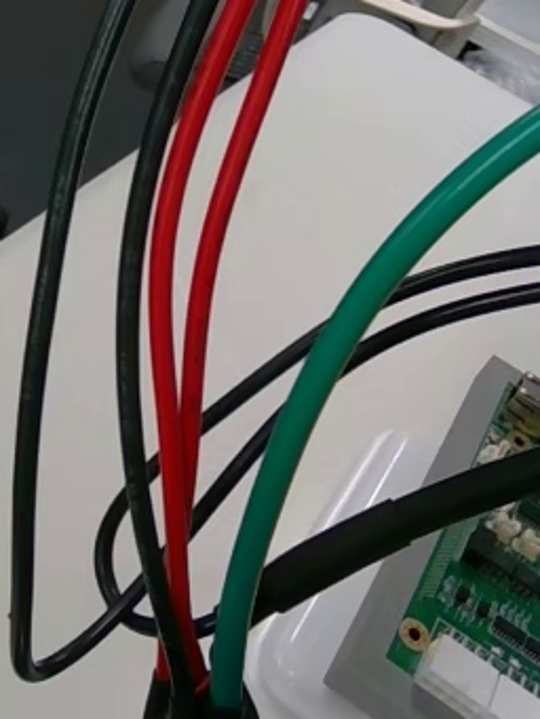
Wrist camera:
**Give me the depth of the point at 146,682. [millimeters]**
357 millimeters or so.

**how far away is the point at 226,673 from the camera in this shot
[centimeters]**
9.0 centimeters, roughly.

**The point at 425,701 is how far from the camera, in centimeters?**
It's about 23.2 centimeters away.

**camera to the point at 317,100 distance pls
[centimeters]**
73.2 centimeters, roughly.

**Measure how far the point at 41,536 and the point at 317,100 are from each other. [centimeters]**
I'd say 49.2 centimeters.

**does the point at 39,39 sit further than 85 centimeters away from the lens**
yes

